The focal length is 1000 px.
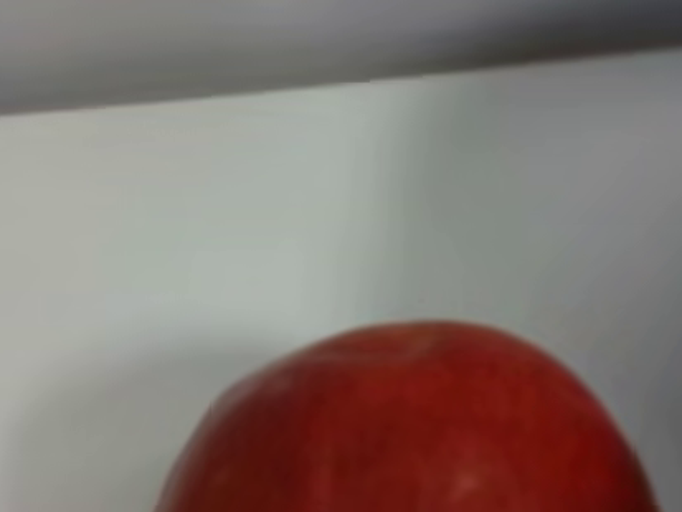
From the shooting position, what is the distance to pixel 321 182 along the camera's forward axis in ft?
0.611

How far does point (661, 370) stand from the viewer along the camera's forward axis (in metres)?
0.172

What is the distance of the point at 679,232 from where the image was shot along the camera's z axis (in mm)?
188

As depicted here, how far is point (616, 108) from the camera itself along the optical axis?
0.202 meters

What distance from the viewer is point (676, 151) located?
0.198m

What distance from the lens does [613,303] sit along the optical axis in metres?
0.178

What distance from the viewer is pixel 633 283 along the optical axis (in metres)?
0.181
